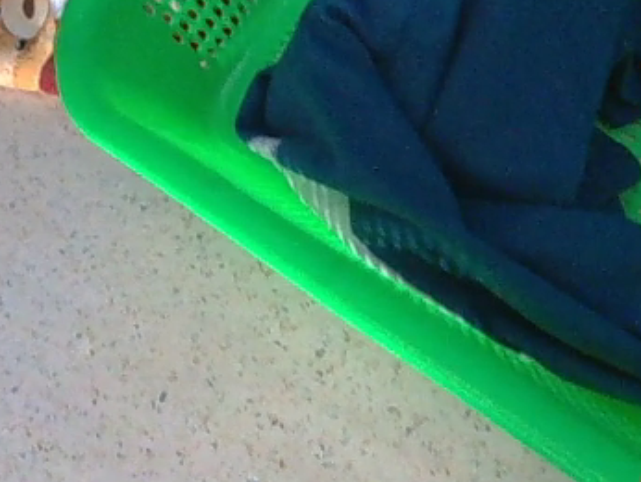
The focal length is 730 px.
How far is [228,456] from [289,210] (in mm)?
121

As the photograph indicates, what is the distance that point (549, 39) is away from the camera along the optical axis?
0.854ft

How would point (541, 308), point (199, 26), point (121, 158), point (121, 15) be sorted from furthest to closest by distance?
1. point (199, 26)
2. point (121, 15)
3. point (121, 158)
4. point (541, 308)

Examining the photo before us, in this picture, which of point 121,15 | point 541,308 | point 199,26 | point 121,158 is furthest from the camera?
point 199,26

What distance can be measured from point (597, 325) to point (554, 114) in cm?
7.5

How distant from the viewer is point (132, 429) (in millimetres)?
363

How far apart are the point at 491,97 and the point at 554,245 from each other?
0.187 feet

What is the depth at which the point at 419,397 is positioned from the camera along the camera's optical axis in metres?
0.326

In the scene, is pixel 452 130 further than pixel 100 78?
No

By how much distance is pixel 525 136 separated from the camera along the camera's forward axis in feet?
0.865

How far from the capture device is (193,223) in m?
0.386

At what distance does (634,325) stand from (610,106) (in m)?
0.106

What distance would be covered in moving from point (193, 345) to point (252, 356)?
0.110ft

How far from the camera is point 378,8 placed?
10.76 inches

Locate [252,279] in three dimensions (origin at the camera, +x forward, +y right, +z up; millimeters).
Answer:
(366, -35, -19)

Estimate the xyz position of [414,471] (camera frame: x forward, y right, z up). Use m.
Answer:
(0.318, 0.040, -0.100)

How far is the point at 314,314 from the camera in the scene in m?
0.351

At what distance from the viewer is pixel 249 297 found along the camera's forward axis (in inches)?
14.32

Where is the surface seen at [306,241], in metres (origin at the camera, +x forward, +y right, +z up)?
(0.259, -0.005, 0.000)

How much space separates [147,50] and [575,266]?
0.729ft

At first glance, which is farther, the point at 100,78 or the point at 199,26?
the point at 199,26

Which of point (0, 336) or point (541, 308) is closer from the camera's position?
point (541, 308)

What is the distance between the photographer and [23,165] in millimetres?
434
